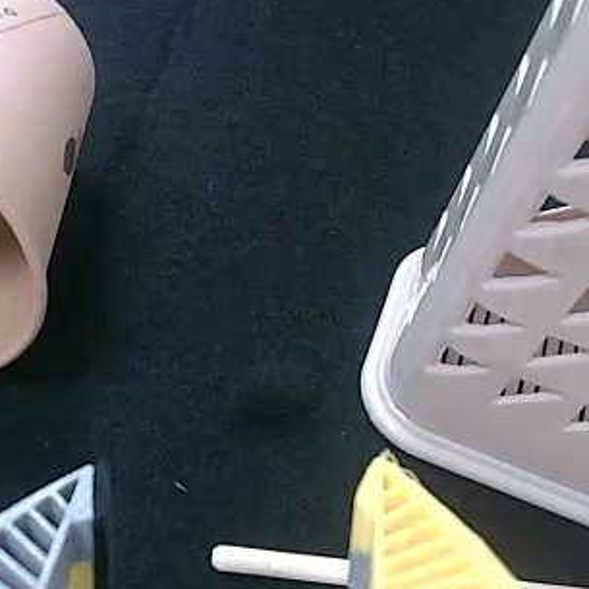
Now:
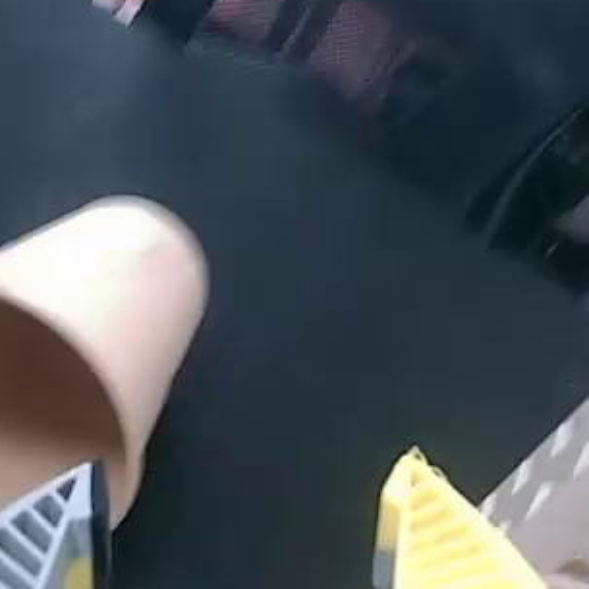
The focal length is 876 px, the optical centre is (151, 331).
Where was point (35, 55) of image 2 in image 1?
out of view
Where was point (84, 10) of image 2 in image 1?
out of view
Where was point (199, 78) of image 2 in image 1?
out of view
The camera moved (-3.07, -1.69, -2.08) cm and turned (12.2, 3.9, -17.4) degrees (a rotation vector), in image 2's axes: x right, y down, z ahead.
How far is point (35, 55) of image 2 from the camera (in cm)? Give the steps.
Same point in image 1: out of view, so can't triangulate
Depth by eye: about 39.8 cm
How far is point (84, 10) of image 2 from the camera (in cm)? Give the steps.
Same point in image 1: out of view, so can't triangulate
Depth by eye: about 44.5 cm
